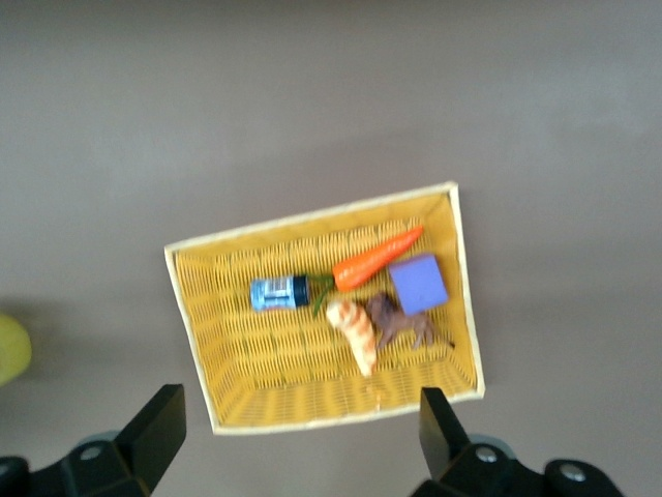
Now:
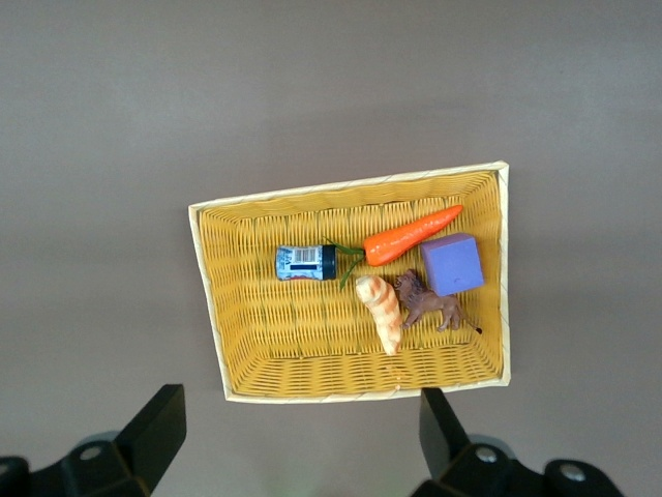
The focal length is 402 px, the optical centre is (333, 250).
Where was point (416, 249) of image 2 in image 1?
[384, 271]
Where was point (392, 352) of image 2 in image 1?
[368, 373]
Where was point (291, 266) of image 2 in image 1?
[264, 298]
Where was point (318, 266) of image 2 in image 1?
[290, 295]
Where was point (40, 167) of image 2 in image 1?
[27, 223]
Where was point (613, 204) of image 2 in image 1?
[566, 213]
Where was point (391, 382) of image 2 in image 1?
[371, 403]
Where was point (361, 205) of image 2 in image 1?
[328, 233]
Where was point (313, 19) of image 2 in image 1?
[269, 69]
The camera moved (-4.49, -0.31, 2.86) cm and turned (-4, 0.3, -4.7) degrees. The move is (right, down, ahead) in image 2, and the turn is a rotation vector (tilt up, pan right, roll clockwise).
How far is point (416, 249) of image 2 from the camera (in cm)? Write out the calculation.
In image 1: (384, 271)
Lens distortion: small
Corrected for the turn = (384, 271) rotated by (4, -0.3, 4.7) degrees = (381, 247)
Parallax in x = 381 − 416 = -35 px
Pixels from centre = 381 − 333 = 48 px
Depth = (focal length × move right − pixels from centre × move ahead) / parallax = (402 × (-4.49) − 48 × 2.86) / (-35) = (-1804.98 − 137.28) / (-35) = -1942.26 / (-35) = 55.5 cm
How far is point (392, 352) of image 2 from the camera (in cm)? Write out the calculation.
In image 1: (368, 373)
Lens distortion: small
Corrected for the turn = (368, 373) rotated by (4, -0.3, 4.7) degrees = (356, 345)
Parallax in x = 356 − 392 = -36 px
Pixels from centre = 356 − 333 = 23 px
Depth = (focal length × move right − pixels from centre × move ahead) / parallax = (402 × (-4.49) − 23 × 2.86) / (-36) = (-1804.98 − 65.78) / (-36) = -1870.76 / (-36) = 52.0 cm
